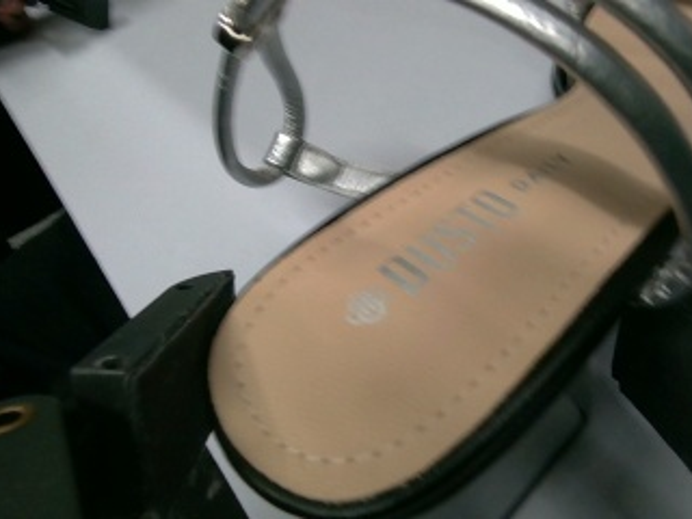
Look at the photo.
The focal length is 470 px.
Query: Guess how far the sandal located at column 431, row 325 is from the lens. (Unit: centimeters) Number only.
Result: 7
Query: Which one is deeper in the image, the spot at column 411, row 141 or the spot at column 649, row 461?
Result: spot at column 411, row 141
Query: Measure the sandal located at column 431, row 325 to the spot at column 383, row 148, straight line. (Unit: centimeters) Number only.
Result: 12
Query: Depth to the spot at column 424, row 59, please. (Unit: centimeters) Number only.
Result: 20
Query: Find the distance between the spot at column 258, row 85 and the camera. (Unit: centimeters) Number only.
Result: 23
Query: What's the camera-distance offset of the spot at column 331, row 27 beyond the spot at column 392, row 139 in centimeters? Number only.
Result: 6
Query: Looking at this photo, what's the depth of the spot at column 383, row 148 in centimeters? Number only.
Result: 18
